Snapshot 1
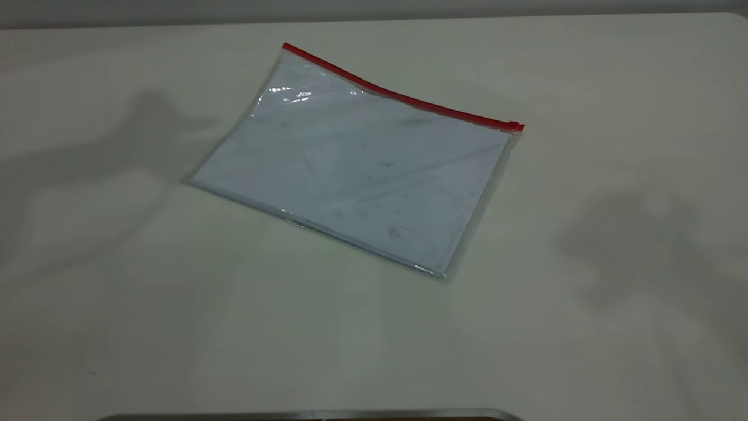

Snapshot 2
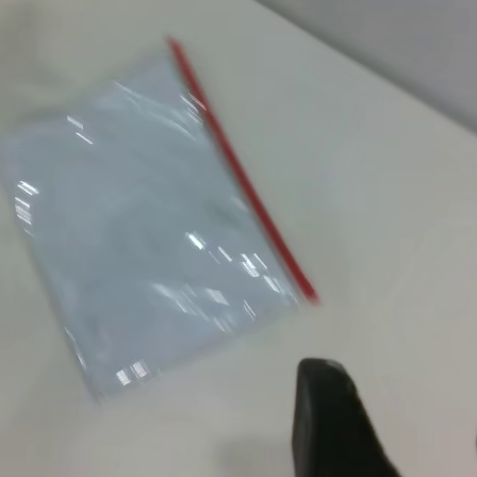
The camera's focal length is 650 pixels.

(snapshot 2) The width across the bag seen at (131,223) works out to 23.0 cm.
